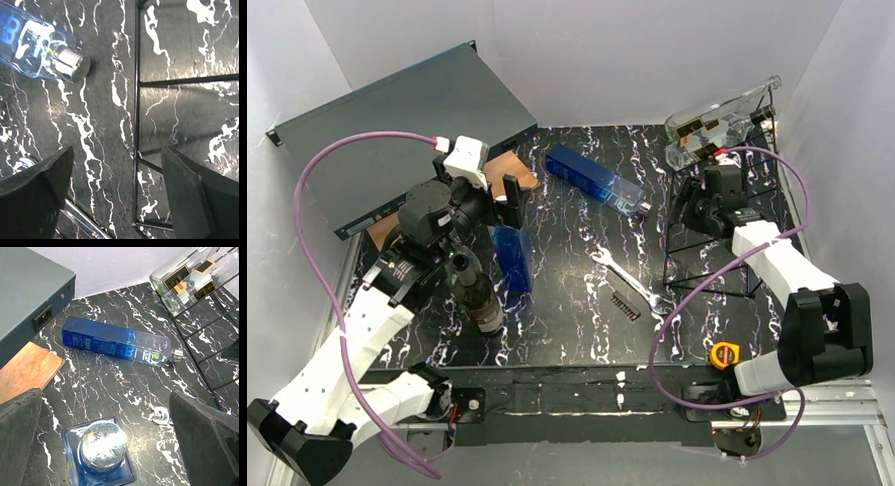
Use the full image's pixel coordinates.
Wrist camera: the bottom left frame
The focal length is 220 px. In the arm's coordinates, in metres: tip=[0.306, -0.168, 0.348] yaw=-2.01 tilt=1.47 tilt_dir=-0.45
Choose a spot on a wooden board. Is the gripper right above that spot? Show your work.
Wooden board: at (25, 371)
Where the gripper would land: (90, 471)
Offset right in the picture ≈ -0.166 m
Offset up in the picture ≈ 0.214 m
Picture right, in the arm's axes = (cos(yaw), sin(yaw)) = (cos(-2.01), sin(-2.01)) = (-0.425, -0.905)
Picture up, in the arm's axes = (-sin(yaw), cos(yaw)) = (0.905, -0.425)
Move = offset right × picture right + offset up × picture up = -0.166 × (-0.425, -0.905) + 0.214 × (0.905, -0.425) = (0.264, 0.059) m
New position = tip + move = (0.306, -0.168) + (0.264, 0.059) = (0.570, -0.109) m
Distance to move = √(0.264² + 0.059²) = 0.271 m
Lined up (within 0.02 m)? 0.271 ≥ 0.02, so no
